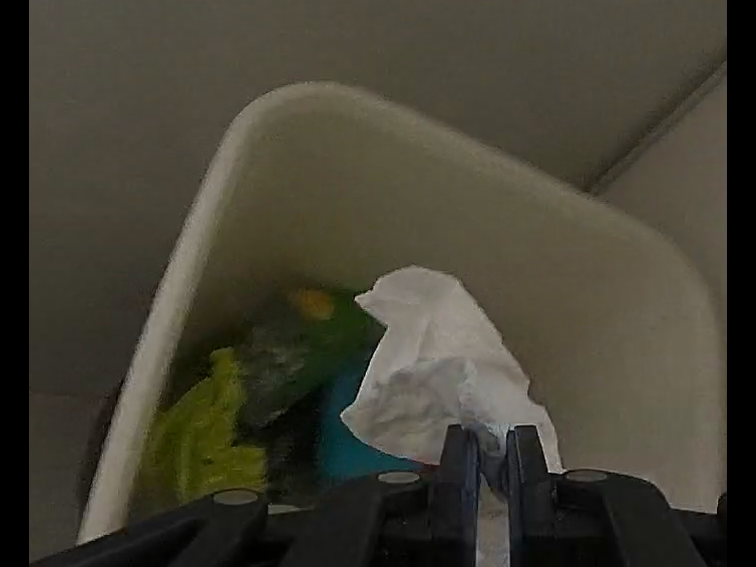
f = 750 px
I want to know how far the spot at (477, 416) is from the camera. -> Approx. 133 mm.
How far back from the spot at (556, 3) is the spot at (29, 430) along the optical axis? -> Approx. 286 mm.
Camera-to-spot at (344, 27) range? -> Approx. 266 mm.
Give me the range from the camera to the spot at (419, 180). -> Approx. 259 mm.
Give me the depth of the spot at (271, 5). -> Approx. 254 mm.
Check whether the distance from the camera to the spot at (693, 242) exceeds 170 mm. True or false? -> True.
